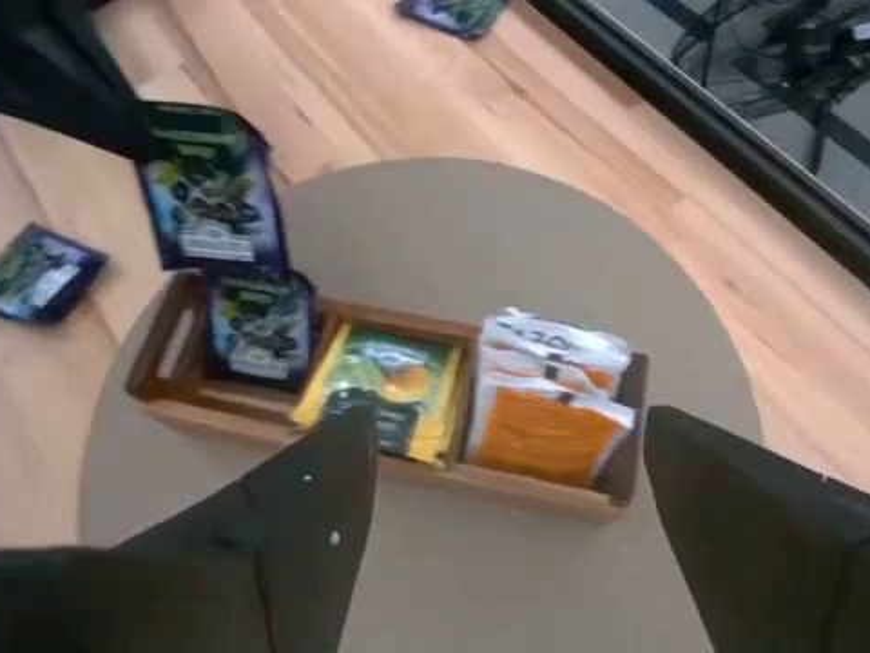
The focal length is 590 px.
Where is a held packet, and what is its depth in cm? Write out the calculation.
Location: (207, 191)
Opposite edges: (193, 104), (222, 272)
Size in pixels = sqrt((222 - 193)^2 + (272 - 104)^2) = 170 px
Physical size ≈ 7.3 cm
Depth = focal length * physical size / size in pixels = 590 * 7.3 / 170 = 25.3 cm
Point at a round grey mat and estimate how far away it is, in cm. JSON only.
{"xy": [586, 577], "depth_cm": 29.6}
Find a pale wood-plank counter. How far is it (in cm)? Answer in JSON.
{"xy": [51, 164], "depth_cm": 41.6}
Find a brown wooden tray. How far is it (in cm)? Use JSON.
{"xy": [176, 392], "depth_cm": 30.3}
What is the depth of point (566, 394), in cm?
24.3
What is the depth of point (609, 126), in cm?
41.4
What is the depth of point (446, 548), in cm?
30.3
